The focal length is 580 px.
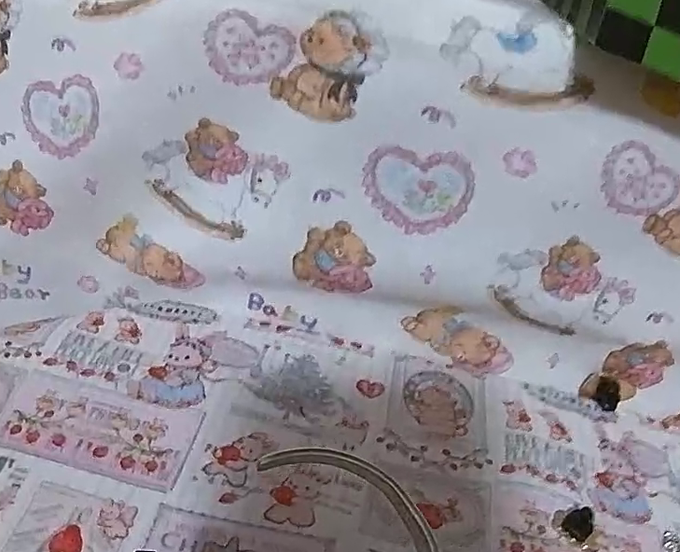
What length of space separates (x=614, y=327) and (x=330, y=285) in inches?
4.36

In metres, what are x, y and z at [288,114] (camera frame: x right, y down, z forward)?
(-0.016, -0.054, 0.185)

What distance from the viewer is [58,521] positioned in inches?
5.74

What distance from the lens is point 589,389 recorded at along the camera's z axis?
22.4cm

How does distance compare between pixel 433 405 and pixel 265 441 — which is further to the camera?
pixel 433 405

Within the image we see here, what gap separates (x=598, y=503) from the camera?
0.590ft

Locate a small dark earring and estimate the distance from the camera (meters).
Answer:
(577, 523), 0.168 meters

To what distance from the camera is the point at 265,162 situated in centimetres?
19.6

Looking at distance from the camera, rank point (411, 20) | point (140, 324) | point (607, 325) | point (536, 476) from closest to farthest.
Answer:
point (411, 20)
point (536, 476)
point (607, 325)
point (140, 324)

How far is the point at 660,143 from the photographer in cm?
16.3

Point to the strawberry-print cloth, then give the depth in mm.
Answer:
[82, 448], 170 mm

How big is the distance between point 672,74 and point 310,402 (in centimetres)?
16.1

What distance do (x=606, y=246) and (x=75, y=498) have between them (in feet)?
0.64

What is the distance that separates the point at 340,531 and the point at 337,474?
0.02 metres

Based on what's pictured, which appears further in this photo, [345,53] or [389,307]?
[389,307]

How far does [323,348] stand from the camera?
0.745ft

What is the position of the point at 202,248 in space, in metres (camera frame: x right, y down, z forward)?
(-0.053, -0.012, 0.220)

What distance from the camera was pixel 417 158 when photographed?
0.606 ft

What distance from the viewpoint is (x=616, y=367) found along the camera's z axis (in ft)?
0.71
